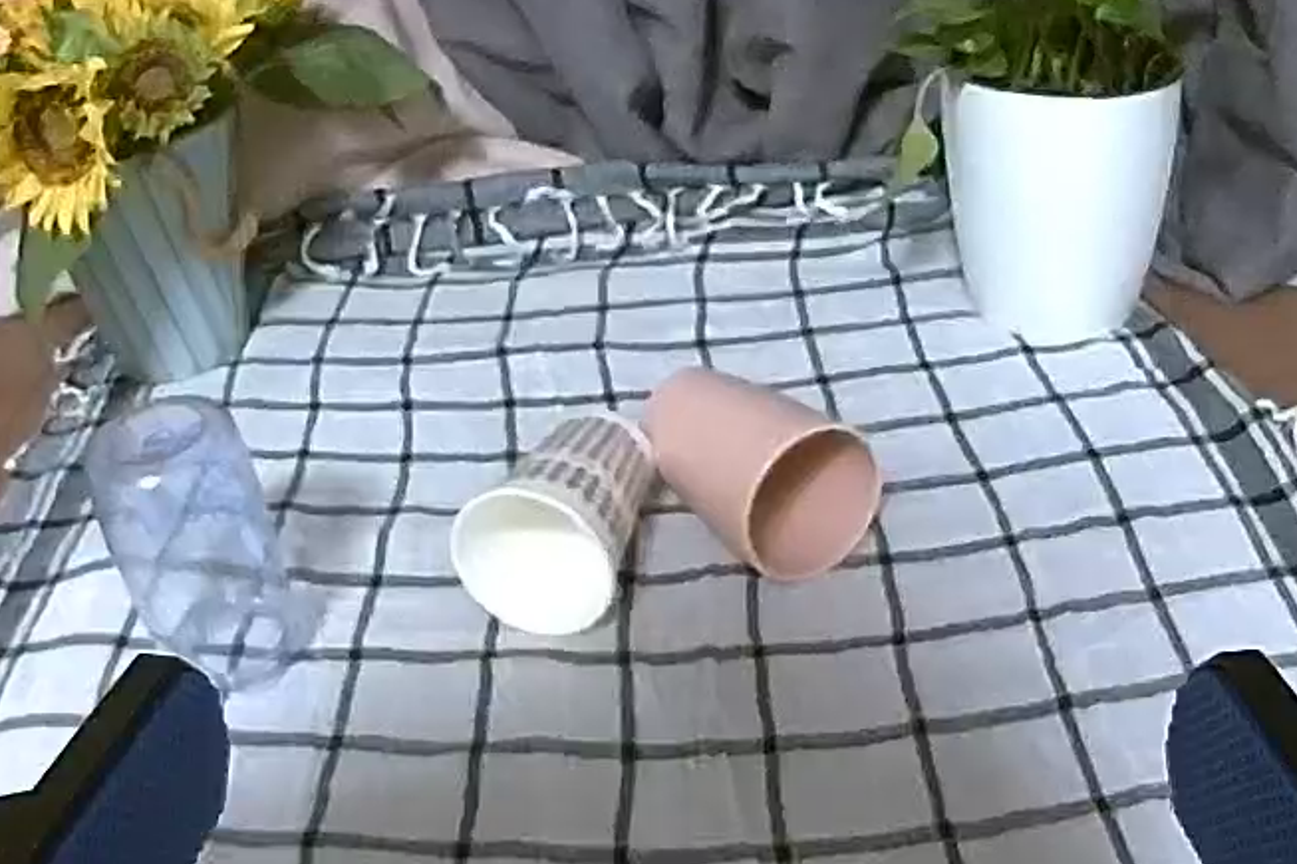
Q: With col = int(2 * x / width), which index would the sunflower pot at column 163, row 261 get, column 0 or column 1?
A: column 0
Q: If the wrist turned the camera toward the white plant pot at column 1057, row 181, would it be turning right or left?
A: right
